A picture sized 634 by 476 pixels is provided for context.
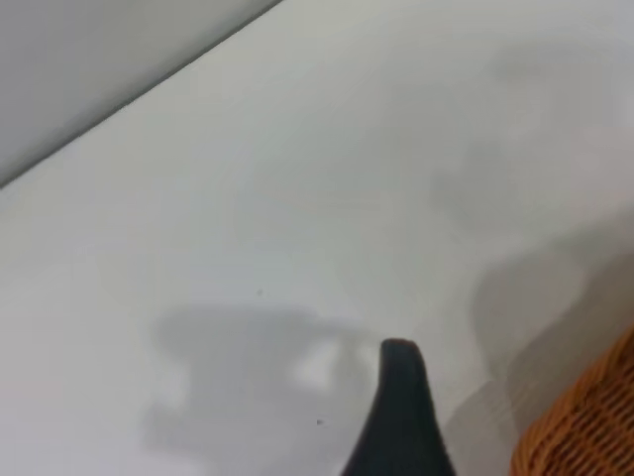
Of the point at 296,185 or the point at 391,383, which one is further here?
the point at 296,185

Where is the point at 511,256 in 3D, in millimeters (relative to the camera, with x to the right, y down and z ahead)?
(128, 8, 415)

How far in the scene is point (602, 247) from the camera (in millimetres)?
422

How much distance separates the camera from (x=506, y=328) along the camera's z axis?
1.321ft

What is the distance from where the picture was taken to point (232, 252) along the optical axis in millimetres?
403

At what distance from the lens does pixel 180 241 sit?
0.40 meters

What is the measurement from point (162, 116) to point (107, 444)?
0.22 metres

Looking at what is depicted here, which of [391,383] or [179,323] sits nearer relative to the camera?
[391,383]

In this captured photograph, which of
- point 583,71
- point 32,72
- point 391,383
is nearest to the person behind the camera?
point 391,383

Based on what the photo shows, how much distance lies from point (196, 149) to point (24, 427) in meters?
0.20

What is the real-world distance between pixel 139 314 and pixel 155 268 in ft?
0.10

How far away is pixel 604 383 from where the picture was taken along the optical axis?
0.33m

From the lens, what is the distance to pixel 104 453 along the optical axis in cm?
37.2

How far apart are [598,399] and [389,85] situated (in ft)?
0.81

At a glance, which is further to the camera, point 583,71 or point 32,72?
point 583,71

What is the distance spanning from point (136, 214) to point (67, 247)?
0.05 m

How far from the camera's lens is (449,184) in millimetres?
424

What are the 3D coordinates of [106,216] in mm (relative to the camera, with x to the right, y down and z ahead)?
(-143, -19, 401)

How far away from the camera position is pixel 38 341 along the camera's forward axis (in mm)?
382

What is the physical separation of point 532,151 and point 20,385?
1.221 feet

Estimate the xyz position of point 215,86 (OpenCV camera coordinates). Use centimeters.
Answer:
(-7.6, -11.1, 42.5)

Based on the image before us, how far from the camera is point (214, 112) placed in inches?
16.61

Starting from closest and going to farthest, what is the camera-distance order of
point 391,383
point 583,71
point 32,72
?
point 391,383
point 32,72
point 583,71
